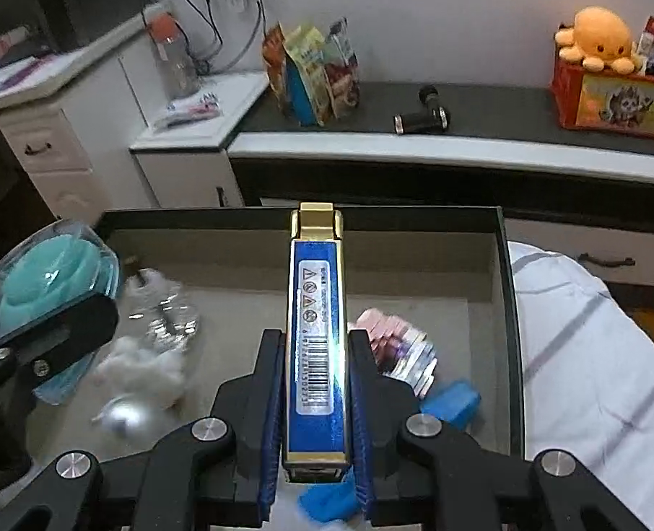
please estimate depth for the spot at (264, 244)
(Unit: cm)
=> 29.0 centimeters
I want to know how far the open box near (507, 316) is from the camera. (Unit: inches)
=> 8.2 inches
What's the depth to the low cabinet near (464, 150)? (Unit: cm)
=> 89.0 centimeters
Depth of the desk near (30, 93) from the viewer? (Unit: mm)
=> 823 millimeters
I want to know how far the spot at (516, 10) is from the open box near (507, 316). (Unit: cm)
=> 103.9 centimeters
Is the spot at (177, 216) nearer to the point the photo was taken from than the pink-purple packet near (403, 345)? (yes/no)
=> no
